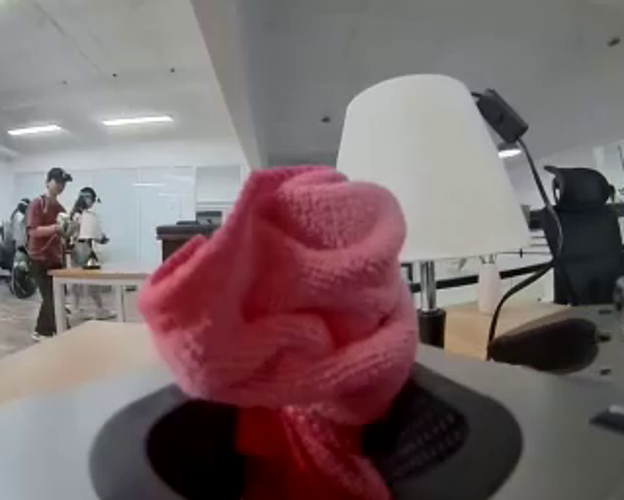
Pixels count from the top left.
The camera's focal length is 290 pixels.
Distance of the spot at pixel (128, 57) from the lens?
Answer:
3.12 m
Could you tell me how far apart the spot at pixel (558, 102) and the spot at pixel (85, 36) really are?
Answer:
7.46 m
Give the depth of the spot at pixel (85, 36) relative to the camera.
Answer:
2.48 m
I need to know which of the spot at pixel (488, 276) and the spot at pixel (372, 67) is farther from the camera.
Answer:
The spot at pixel (372, 67)
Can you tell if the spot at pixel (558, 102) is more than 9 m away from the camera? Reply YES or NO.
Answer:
NO
